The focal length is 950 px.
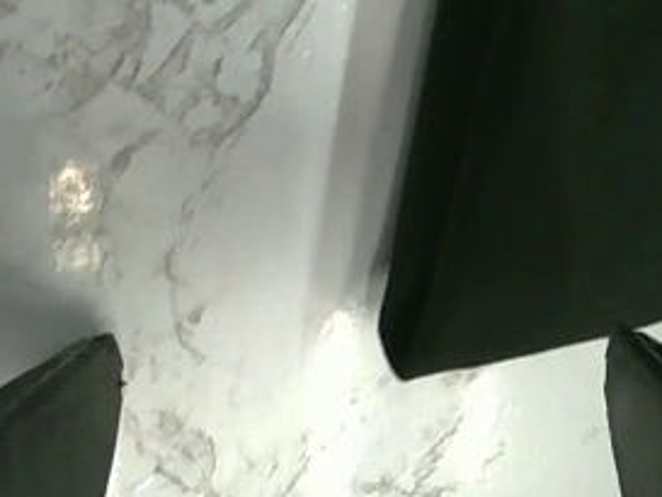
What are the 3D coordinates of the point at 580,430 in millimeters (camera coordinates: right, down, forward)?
(66, 48, 250)

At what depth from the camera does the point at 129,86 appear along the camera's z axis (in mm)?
134

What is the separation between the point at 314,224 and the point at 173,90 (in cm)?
3.8

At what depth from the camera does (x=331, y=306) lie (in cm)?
17.7

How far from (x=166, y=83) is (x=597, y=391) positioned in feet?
0.51

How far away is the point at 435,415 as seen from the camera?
211 mm

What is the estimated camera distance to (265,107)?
14.8 cm

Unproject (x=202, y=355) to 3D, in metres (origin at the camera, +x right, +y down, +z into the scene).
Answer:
(-0.022, 0.018, 0.166)

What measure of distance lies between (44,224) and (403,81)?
63 millimetres

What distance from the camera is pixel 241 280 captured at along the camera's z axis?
16.2 centimetres

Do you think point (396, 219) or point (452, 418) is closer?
point (396, 219)

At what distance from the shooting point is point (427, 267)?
172 mm

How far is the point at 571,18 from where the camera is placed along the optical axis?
0.16 metres

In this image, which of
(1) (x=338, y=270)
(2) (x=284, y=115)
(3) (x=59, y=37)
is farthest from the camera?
(1) (x=338, y=270)

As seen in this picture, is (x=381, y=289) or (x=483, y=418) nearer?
(x=381, y=289)

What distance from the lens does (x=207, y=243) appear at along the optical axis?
15.5cm

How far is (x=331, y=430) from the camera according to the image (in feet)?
0.64

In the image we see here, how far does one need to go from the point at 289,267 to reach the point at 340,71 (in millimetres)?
36

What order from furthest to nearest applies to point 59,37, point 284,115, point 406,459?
point 406,459
point 284,115
point 59,37

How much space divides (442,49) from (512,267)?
4.3cm

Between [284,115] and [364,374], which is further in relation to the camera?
[364,374]

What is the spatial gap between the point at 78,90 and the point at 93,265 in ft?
0.09

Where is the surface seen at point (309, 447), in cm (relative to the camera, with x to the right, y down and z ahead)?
(-0.4, 4.0, 19.3)
